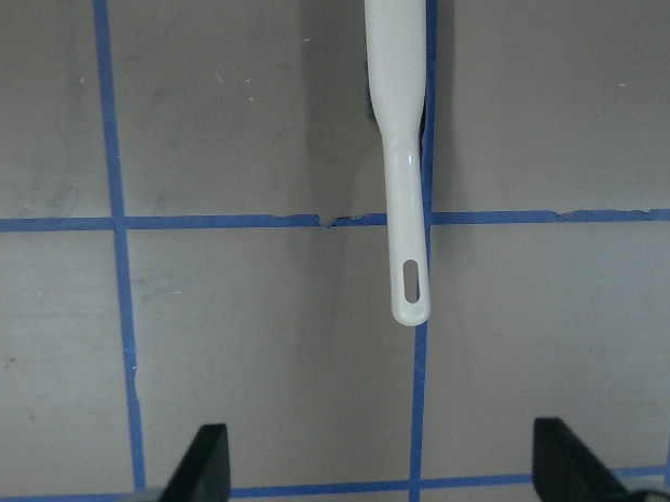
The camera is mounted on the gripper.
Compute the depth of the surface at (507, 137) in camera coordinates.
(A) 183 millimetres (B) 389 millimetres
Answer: (B)
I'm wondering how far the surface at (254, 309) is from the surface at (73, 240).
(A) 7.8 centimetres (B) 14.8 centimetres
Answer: (B)
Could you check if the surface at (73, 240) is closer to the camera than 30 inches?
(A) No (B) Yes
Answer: (B)
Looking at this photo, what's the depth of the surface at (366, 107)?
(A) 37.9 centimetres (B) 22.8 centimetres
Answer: (A)
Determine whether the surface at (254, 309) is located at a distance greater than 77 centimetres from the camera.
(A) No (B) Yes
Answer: (A)
